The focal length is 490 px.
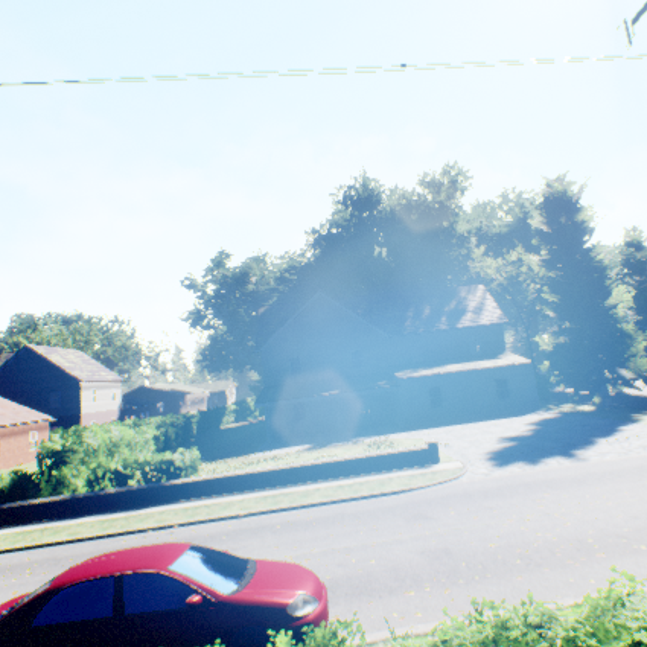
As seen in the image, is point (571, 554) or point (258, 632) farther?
point (571, 554)

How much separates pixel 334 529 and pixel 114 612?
7149mm

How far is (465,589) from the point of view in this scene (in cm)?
871

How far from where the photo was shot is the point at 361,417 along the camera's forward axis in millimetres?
39688

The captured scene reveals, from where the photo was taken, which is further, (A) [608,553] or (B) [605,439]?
(B) [605,439]

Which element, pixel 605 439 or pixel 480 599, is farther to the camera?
pixel 605 439

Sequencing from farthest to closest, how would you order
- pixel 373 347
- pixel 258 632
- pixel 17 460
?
1. pixel 17 460
2. pixel 373 347
3. pixel 258 632

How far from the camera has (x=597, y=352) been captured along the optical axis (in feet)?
97.7

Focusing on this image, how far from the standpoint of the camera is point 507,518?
39.4 ft

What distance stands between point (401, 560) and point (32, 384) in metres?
55.1

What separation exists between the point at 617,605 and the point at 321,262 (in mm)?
51760

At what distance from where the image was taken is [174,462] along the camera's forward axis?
20.7 metres

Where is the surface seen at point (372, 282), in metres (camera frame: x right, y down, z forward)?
(5.91, -4.86, 56.12)

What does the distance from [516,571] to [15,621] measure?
310 inches

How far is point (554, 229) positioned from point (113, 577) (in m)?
32.3

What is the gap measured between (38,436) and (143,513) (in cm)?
3465

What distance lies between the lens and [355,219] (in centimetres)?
5881

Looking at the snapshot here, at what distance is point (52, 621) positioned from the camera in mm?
7210

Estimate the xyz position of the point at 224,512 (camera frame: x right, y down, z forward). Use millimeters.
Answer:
(-3078, 6066, 16752)

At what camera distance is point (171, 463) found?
67.7 feet

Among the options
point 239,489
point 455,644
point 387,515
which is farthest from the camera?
point 239,489

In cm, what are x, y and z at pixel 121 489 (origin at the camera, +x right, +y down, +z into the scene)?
(-745, 617, 1985)

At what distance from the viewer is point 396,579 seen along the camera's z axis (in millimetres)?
9628
